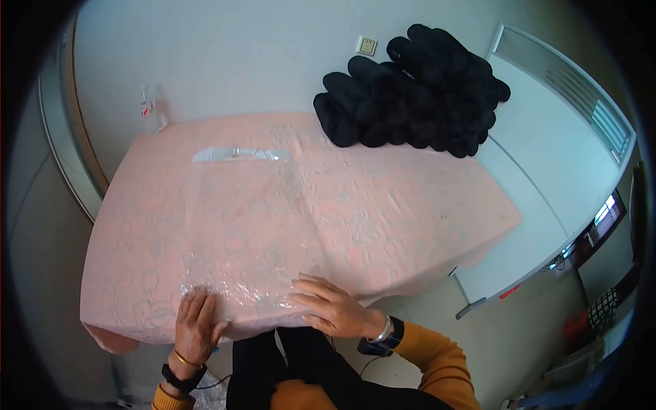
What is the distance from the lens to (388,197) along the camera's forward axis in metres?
0.593

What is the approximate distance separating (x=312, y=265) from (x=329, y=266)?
0.118ft

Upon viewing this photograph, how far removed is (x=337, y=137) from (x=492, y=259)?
1.187 m

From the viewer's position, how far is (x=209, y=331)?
0.878ft

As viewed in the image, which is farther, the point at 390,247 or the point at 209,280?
the point at 390,247

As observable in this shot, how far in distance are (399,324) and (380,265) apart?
151mm

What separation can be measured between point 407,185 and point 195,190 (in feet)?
2.042

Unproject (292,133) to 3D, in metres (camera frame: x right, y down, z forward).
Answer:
(-0.124, -0.292, 0.708)

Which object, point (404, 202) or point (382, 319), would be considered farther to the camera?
point (404, 202)

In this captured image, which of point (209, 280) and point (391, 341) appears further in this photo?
point (209, 280)

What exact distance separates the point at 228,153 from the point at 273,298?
1.401 feet

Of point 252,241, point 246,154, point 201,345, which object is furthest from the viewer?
point 246,154

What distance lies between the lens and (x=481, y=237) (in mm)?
612

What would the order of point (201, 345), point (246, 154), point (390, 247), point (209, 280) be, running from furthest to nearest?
1. point (246, 154)
2. point (390, 247)
3. point (209, 280)
4. point (201, 345)

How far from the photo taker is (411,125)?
72.6 cm

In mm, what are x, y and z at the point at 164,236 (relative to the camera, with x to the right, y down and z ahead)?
(-364, 49, 365)

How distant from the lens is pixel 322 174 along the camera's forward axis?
601mm

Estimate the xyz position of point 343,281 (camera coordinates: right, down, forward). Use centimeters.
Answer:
(3.4, 13.5, 40.5)

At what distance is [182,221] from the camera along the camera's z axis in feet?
1.308

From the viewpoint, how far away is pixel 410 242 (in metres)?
0.504

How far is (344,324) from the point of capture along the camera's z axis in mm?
297

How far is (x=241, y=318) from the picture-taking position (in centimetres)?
31.5

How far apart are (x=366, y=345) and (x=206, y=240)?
0.380 metres
